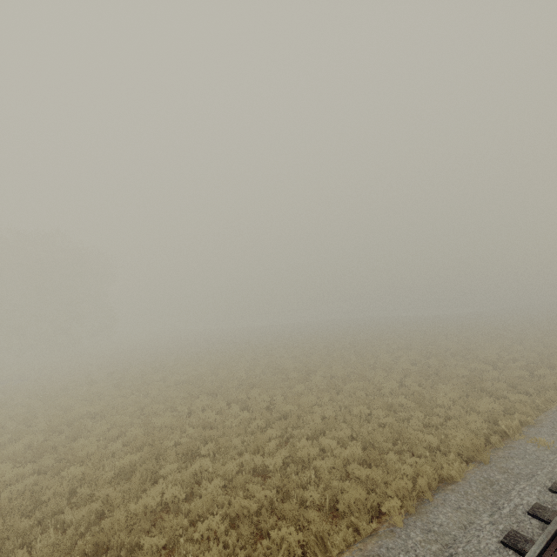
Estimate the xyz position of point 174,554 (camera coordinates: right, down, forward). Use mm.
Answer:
(-2047, 5438, 5480)

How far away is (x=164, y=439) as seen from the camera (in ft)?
33.6

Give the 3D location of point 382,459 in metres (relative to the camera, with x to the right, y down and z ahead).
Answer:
(2.94, 5.11, 7.88)

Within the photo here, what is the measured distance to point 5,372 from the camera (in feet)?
91.1

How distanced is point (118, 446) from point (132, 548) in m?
5.08

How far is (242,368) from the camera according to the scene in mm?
21250

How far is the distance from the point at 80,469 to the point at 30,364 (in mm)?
30963

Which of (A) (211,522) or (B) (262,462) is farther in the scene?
(B) (262,462)

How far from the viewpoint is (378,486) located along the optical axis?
270 inches

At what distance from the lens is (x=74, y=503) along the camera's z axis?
7613mm

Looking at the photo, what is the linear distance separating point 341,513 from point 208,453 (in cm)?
478

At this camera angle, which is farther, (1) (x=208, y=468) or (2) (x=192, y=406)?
(2) (x=192, y=406)

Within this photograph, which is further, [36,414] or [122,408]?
[36,414]

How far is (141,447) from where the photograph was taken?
983 centimetres

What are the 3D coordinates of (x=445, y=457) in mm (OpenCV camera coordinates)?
(4540, 4872, 7586)

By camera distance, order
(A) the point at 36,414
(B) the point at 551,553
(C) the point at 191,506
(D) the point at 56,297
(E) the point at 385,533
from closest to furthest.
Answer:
(B) the point at 551,553, (E) the point at 385,533, (C) the point at 191,506, (A) the point at 36,414, (D) the point at 56,297

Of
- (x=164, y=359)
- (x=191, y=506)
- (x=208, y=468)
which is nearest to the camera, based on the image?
(x=191, y=506)

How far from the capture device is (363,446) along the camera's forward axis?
9.19 meters

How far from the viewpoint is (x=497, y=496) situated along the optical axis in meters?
5.93
